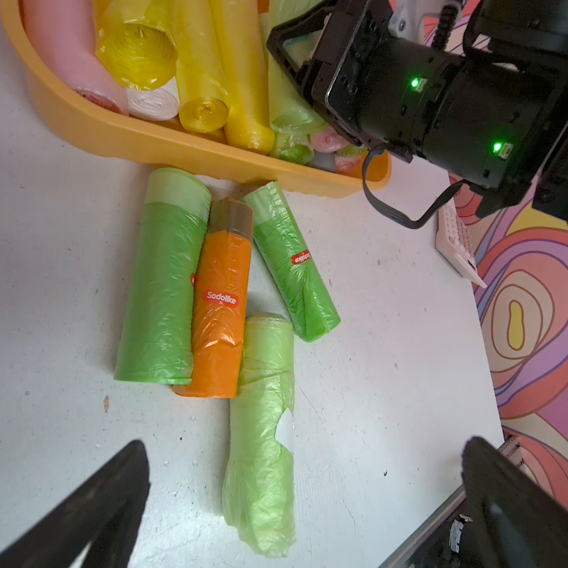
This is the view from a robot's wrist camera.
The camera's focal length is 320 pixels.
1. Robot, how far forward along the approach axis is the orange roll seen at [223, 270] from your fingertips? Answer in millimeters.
159 millimeters
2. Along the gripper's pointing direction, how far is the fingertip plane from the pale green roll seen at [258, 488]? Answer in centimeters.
7.4 centimeters
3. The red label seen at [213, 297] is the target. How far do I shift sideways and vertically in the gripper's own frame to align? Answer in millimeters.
66 millimeters left, 30 millimeters down
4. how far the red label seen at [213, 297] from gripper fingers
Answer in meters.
0.161 meters
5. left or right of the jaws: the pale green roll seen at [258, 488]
Left
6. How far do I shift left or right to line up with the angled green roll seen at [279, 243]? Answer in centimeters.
2.0 centimeters left
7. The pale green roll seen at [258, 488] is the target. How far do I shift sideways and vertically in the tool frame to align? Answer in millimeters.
31 millimeters left, 135 millimeters down
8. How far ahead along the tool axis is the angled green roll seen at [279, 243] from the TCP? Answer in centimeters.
21.7 centimeters
